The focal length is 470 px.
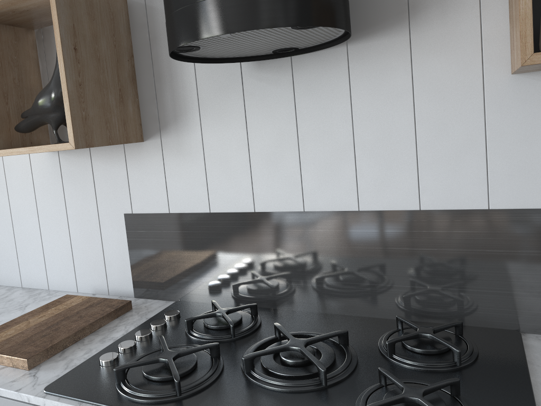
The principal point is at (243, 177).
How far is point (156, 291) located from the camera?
1.58 meters

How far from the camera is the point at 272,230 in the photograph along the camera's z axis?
136 centimetres

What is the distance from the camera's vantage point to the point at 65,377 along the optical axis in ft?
3.61

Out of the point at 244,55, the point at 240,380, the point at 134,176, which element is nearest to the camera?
the point at 240,380

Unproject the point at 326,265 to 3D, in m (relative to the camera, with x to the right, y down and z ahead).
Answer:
(0.23, 0.24, 1.30)

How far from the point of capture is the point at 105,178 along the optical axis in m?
1.61

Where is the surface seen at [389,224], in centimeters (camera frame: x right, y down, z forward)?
(38, 12, 121)

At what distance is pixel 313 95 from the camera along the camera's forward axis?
125cm

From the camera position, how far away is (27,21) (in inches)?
61.0

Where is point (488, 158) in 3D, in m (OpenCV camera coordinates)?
(0.57, -0.04, 1.09)

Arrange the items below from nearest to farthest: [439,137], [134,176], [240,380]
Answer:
[240,380] → [439,137] → [134,176]

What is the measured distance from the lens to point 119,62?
4.69 feet

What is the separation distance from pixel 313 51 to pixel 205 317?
2.53 feet

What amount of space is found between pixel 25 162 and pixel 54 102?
496mm

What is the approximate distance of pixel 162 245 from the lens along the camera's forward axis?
154 centimetres

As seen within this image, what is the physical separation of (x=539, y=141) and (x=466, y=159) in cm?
15

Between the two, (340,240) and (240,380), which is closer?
(240,380)

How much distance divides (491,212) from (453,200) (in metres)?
0.09

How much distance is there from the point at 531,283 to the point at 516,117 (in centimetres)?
39

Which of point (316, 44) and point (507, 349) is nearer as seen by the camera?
point (507, 349)

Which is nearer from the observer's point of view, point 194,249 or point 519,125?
point 519,125

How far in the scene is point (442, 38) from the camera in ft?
3.60

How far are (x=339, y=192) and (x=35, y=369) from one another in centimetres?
90
